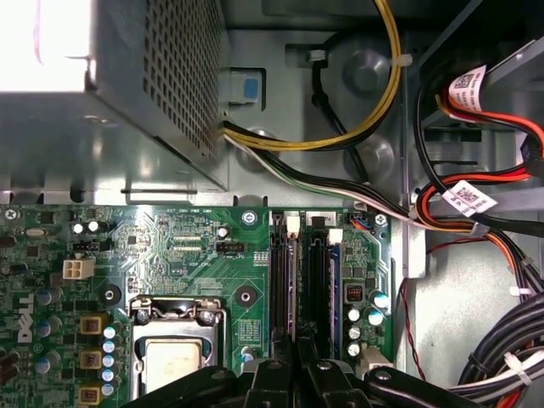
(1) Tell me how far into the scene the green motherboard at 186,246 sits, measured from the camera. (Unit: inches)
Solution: 7.3 in
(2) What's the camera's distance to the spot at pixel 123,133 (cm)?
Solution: 6.8 cm
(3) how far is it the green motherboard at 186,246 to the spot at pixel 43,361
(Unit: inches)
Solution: 3.9 in
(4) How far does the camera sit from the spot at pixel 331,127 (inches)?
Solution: 7.8 in
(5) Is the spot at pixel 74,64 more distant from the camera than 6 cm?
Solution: no
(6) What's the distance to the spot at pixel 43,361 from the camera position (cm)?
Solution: 18.1 cm
